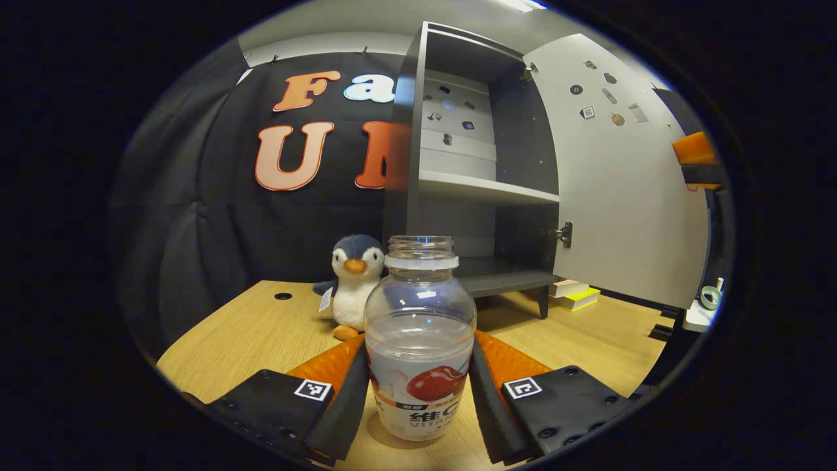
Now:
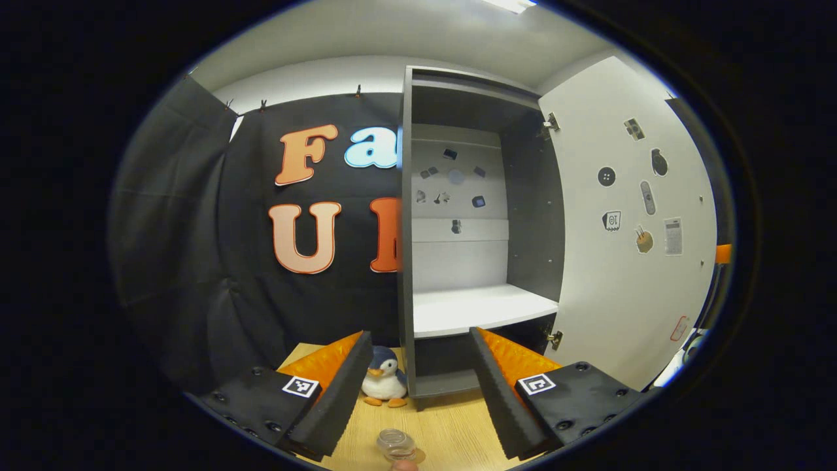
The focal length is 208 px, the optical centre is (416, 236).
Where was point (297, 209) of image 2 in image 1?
[288, 129]
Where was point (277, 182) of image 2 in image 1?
[275, 108]
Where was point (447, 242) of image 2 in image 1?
[439, 150]
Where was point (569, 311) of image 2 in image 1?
[572, 193]
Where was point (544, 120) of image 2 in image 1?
[526, 66]
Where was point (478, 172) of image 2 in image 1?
[468, 105]
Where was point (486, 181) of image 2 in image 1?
[475, 113]
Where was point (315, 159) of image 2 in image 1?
[316, 93]
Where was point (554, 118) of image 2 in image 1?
[534, 64]
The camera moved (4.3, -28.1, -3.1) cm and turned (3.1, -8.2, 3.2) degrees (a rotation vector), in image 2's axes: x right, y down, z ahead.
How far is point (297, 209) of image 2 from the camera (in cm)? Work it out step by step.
Same point in image 1: (288, 129)
Lens distortion: too large to triangulate
Depth ≈ 70.3 cm
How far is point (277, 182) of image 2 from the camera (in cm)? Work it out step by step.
Same point in image 1: (275, 108)
Lens distortion: too large to triangulate
Depth ≈ 69.8 cm
